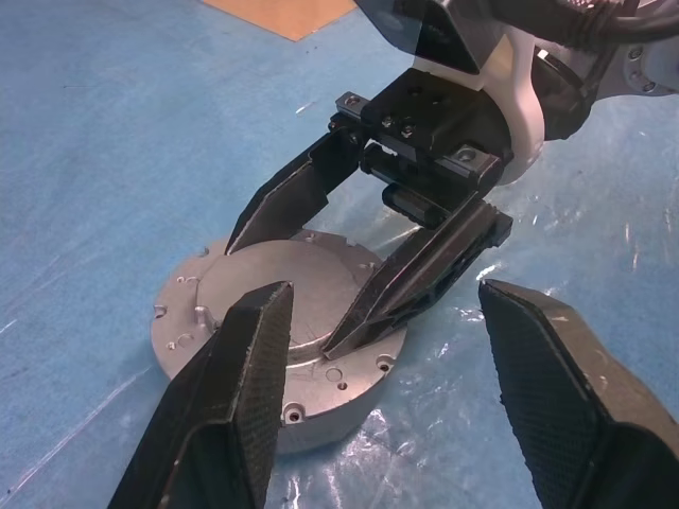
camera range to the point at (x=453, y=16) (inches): 4
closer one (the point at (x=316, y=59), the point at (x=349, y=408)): point at (x=349, y=408)
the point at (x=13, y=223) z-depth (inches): 8
